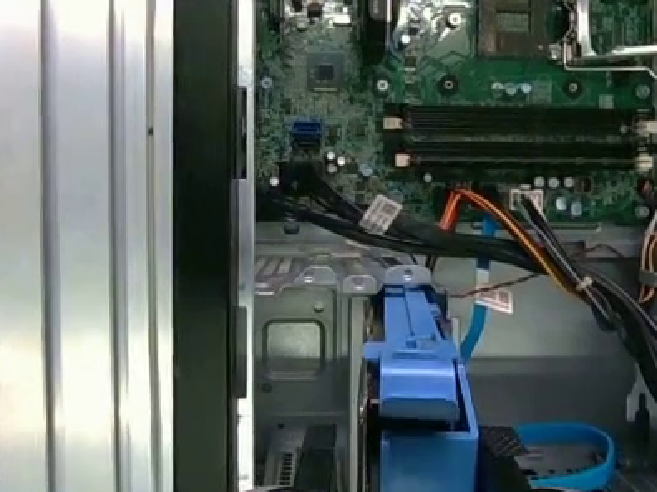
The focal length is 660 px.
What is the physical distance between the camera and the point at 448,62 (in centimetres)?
37.7

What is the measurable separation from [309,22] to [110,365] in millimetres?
235

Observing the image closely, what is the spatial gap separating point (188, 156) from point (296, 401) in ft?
0.720

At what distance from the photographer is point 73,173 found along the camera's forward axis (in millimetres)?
396

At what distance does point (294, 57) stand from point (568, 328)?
236 millimetres

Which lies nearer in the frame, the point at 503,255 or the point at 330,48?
the point at 503,255

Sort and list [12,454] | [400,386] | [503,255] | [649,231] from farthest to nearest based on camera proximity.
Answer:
[12,454], [649,231], [503,255], [400,386]

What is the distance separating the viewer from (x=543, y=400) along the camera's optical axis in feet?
1.349

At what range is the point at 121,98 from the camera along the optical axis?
0.393 meters

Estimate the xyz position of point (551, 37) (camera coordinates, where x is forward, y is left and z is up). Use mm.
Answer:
(376, -132, 124)

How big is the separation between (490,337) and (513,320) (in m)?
0.018

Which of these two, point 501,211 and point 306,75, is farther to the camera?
point 306,75

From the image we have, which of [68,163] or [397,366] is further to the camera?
[68,163]

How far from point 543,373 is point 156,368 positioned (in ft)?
0.781

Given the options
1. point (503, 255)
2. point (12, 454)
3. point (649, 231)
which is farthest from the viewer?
point (12, 454)

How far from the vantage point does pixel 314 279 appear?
243 millimetres

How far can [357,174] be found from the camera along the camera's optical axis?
0.379m

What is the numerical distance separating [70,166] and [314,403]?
0.665ft

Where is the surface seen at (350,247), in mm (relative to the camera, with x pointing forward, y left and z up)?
(368, -13, -1)

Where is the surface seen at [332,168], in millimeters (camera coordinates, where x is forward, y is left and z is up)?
(370, -3, 44)

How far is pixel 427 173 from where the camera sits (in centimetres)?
37.7

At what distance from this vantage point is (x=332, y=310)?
0.401 m

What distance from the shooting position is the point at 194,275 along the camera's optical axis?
226 millimetres
